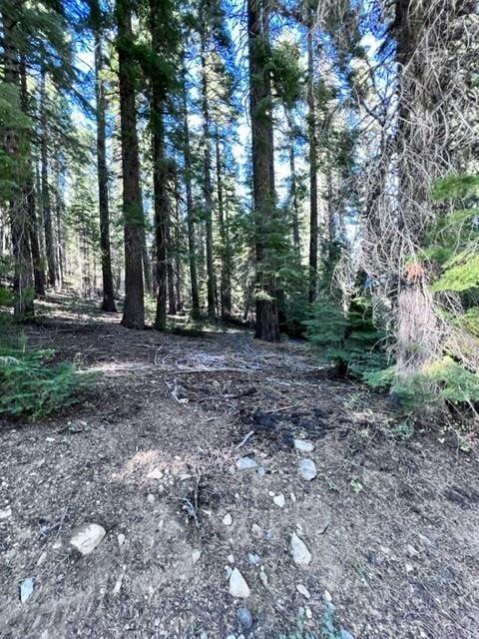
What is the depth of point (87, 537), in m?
1.818
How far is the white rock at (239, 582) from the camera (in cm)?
172.6
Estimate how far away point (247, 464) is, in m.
2.512
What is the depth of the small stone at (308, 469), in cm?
252.1
